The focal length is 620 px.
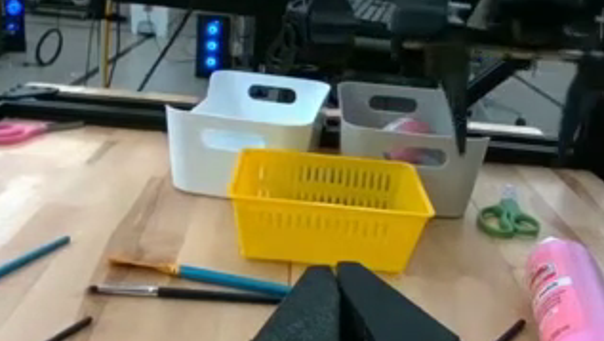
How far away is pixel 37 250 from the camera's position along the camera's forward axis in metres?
0.439

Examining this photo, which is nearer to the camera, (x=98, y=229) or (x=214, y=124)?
(x=98, y=229)

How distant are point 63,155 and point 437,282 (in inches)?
15.66

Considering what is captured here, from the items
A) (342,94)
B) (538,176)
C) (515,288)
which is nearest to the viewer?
(515,288)

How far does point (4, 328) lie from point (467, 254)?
0.352 metres

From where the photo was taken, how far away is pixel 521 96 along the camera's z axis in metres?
3.961

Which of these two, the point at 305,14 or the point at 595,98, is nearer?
the point at 595,98

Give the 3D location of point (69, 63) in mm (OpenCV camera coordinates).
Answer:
(-1460, -667, 3807)

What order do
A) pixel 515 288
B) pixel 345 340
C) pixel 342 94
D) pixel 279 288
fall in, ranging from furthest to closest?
1. pixel 342 94
2. pixel 515 288
3. pixel 279 288
4. pixel 345 340

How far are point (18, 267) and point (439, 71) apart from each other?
12.83 inches

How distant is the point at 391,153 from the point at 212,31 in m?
3.420

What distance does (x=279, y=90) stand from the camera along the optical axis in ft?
2.376

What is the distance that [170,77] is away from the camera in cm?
375.1

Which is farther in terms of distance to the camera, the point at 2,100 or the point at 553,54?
the point at 2,100

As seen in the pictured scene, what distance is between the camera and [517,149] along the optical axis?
760mm

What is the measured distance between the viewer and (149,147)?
681mm

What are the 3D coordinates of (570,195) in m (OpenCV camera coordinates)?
(0.286, 0.027, 0.671)

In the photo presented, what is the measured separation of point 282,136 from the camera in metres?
0.540

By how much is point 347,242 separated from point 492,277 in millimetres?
119

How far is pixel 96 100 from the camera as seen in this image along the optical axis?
77.6 cm

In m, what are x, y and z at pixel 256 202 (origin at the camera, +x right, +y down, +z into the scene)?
(-0.033, 0.023, 0.442)

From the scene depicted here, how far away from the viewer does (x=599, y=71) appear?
41.2 centimetres

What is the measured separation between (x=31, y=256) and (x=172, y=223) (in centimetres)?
11.8
